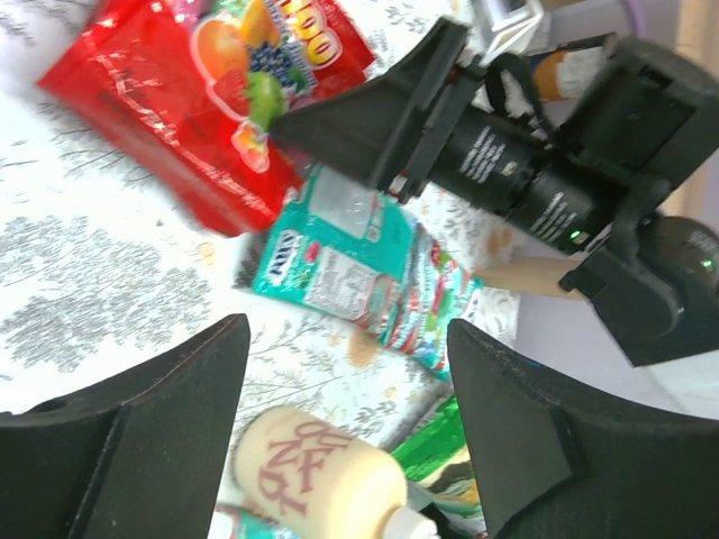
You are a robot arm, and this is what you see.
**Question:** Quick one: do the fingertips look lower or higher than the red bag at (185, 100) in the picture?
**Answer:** lower

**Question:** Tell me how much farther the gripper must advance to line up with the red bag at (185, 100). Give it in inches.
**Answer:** approximately 5.3 inches

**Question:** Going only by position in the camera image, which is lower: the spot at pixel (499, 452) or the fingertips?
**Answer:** the spot at pixel (499, 452)

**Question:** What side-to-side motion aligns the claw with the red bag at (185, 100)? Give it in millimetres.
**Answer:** 86 millimetres to the left

